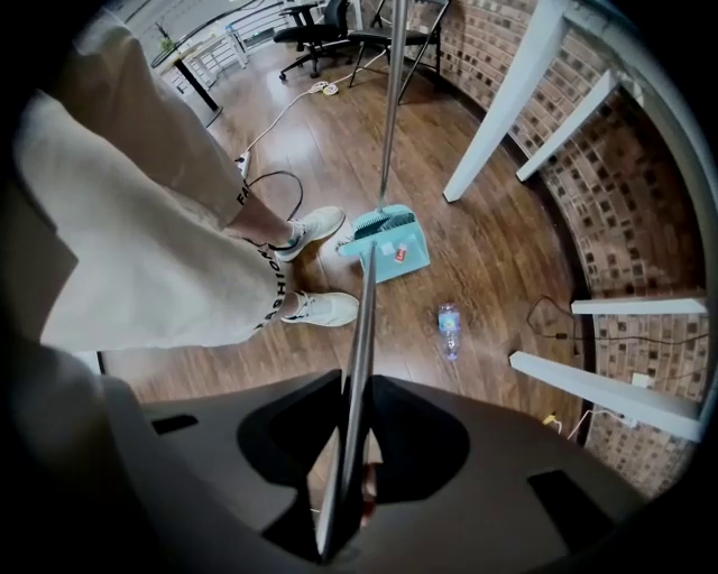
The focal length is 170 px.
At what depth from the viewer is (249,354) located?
1.987 ft

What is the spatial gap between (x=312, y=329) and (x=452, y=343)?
51.3 centimetres

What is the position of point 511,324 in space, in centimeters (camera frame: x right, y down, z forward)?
(60.7, 16.2, 52.8)

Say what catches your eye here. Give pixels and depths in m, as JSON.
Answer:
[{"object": "broom pole", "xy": [361, 338], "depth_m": 0.133}]

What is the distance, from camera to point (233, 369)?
605mm

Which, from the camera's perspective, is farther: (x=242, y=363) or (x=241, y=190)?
(x=242, y=363)

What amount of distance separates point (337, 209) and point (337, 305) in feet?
1.22

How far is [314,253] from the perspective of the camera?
2.055ft

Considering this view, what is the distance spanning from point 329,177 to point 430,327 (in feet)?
2.41

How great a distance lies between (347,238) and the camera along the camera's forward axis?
0.62 meters

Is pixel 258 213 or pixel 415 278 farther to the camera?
pixel 415 278

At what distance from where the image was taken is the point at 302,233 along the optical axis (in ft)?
1.75

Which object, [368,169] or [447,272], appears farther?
[368,169]

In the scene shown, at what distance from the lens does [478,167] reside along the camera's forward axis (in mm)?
396

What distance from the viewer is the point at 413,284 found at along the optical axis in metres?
0.58

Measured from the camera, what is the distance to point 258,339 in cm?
60.9

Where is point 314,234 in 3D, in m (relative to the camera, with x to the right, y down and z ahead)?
(-0.156, -0.175, 0.578)

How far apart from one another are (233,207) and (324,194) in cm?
43.1
